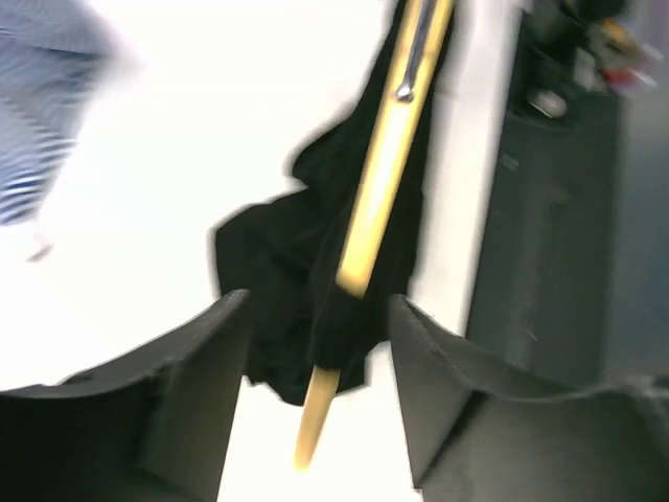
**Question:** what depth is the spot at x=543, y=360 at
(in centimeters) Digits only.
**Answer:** 39.1

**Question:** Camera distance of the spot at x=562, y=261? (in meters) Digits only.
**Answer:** 0.413

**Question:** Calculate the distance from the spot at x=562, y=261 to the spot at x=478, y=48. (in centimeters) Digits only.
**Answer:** 26.2

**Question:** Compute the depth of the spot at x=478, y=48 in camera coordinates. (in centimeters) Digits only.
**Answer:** 47.4

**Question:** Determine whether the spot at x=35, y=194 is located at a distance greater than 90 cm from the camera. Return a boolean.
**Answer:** false

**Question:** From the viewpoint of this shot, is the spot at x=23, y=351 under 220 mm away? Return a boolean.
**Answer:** false

